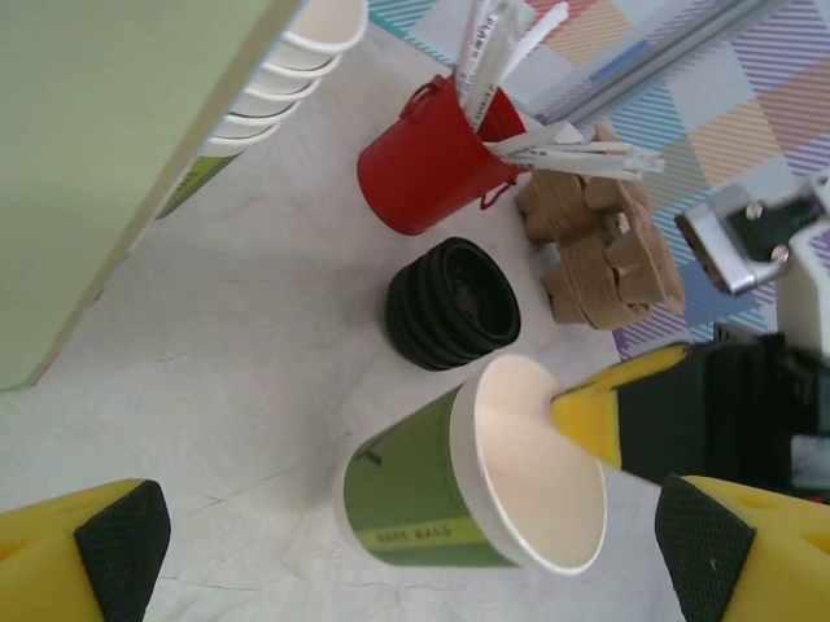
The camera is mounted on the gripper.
The left-right offset of the cup at [428, 499] with respect to the end effector is 0.8 cm right.
In the gripper's forward direction, the gap from the tips to the cup at [428, 499] measures 7.9 cm.
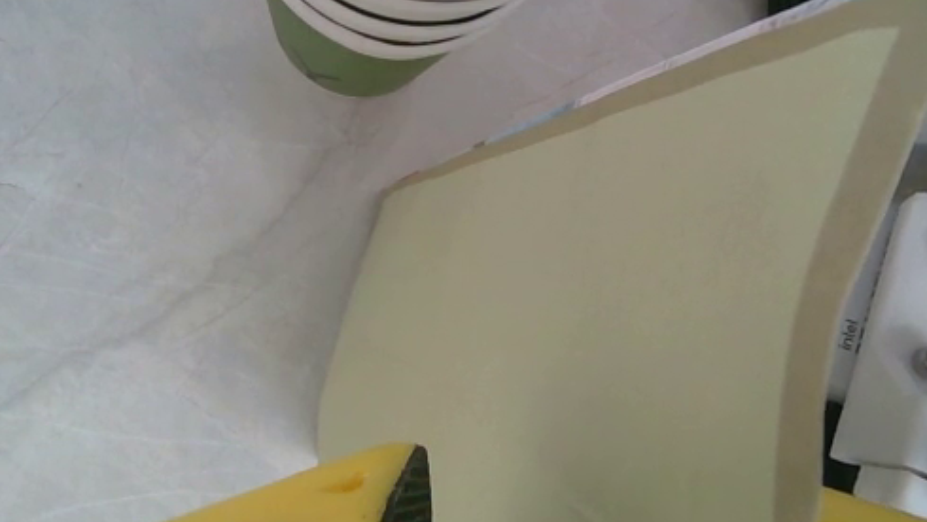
The left-right offset of the paper bag at [651, 313] with respect to the end effector is 1.4 cm right.
